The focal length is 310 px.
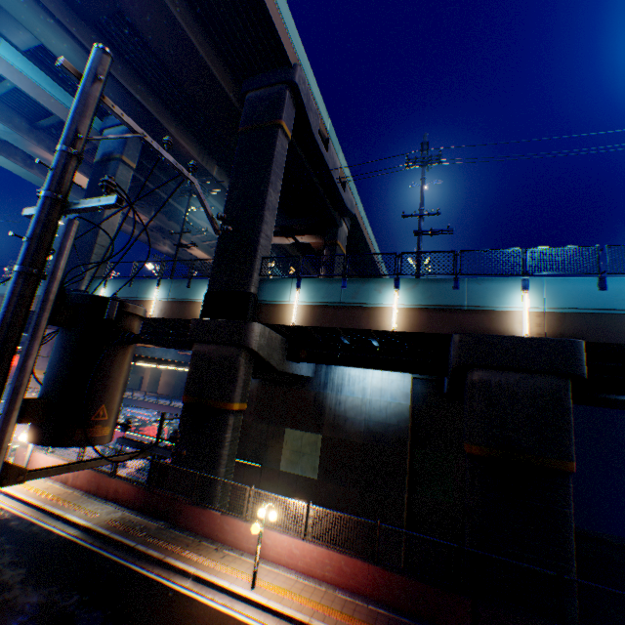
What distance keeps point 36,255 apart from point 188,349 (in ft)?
69.9

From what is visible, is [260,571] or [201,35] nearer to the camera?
[260,571]

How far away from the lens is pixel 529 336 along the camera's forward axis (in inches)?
459

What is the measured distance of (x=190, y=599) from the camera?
9.41 m

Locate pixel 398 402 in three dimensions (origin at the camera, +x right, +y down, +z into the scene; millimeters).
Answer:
(5994, 6265, 21672)

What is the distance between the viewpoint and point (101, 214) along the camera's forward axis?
23.4m

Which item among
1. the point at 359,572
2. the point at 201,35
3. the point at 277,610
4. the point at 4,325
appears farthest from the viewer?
the point at 201,35

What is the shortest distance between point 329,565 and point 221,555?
402 cm

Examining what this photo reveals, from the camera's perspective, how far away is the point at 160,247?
4597 centimetres

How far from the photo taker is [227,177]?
103ft

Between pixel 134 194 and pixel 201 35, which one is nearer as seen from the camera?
pixel 201 35

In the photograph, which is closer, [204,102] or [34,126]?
[204,102]

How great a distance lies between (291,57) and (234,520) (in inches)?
998

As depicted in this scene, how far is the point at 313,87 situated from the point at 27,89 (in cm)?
2105

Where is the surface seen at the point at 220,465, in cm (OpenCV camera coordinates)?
(-443, 734, 1501)

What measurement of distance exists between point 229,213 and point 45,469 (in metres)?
17.4

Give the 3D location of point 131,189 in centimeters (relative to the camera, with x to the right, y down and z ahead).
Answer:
(-1996, -1351, 3444)

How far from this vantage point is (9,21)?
62.8 ft

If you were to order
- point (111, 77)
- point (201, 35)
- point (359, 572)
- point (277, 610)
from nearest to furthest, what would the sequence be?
point (277, 610) → point (359, 572) → point (201, 35) → point (111, 77)

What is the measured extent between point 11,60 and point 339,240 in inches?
1125

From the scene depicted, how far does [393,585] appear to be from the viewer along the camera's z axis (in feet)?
32.7

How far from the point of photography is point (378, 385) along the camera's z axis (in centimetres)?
2245

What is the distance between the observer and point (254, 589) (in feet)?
32.4
